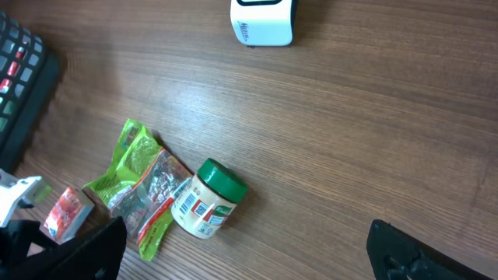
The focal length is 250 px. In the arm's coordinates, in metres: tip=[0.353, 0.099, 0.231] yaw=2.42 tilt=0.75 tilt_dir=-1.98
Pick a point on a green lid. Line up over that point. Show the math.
Green lid: pixel (220, 178)
Going straight down, the gripper lands at: (301, 217)
Offset right in the picture ≈ -0.085 m
Offset up in the picture ≈ 0.045 m
Picture right, in the arm's axes = (cos(yaw), sin(yaw)) = (cos(2.42), sin(2.42)) = (-0.751, 0.661)
Picture up, in the arm's axes = (-sin(yaw), cos(yaw)) = (-0.661, -0.751)
Move = offset right * picture right + offset up * picture up = -0.085 * (-0.751, 0.661) + 0.045 * (-0.661, -0.751) = (0.034, -0.090) m
Target = tip + move = (0.353, 0.099) + (0.034, -0.090) = (0.387, 0.009) m
Length of the move = sqrt(0.034^2 + (-0.090)^2) = 0.096 m
Lined up already (within 0.02 m)? 0.096 >= 0.02, so no
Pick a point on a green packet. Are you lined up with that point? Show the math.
Green packet: pixel (141, 185)
Going straight down, the gripper lands at: (301, 217)
Offset right in the picture ≈ -0.233 m
Offset up in the picture ≈ 0.044 m
Picture right, in the arm's axes = (cos(yaw), sin(yaw)) = (cos(2.42), sin(2.42)) = (-0.751, 0.661)
Picture up, in the arm's axes = (-sin(yaw), cos(yaw)) = (-0.661, -0.751)
Move = offset right * picture right + offset up * picture up = -0.233 * (-0.751, 0.661) + 0.044 * (-0.661, -0.751) = (0.146, -0.187) m
Target = tip + move = (0.353, 0.099) + (0.146, -0.187) = (0.499, -0.088) m
Length of the move = sqrt(0.146^2 + (-0.187)^2) = 0.237 m
Lined up (within 0.02 m)? 0.237 >= 0.02, so no
